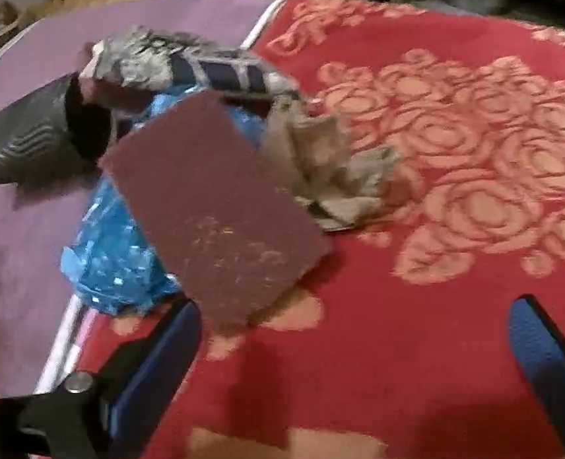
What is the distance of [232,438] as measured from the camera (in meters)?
0.13

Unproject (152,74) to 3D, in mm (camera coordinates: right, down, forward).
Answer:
(-60, -66, 165)

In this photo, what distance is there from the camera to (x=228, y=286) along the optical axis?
0.486 feet

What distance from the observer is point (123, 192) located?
0.15 metres

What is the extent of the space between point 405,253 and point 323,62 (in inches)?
6.42

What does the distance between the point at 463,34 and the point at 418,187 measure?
18.6 cm

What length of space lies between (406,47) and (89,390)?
29.5 cm

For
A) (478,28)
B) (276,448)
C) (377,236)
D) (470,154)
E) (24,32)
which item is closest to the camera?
(276,448)

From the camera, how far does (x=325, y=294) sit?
16.0 cm

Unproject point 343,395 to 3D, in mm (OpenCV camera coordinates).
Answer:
(19, 59, 134)

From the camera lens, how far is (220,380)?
14.2 cm

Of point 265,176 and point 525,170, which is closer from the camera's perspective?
point 265,176

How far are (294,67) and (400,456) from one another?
0.24 m

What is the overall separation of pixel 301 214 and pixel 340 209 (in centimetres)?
2.2

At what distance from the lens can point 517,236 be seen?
0.539ft

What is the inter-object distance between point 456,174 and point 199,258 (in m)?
0.13

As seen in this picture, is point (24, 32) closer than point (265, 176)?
No

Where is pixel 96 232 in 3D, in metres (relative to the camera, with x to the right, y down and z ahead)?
(-0.075, 0.003, 0.151)

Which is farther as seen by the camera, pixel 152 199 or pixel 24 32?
pixel 24 32

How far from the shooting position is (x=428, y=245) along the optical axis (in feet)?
0.55

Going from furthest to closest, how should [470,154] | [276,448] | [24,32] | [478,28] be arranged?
[24,32], [478,28], [470,154], [276,448]

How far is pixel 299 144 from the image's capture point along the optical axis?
155 mm

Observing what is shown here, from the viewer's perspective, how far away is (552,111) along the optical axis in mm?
216
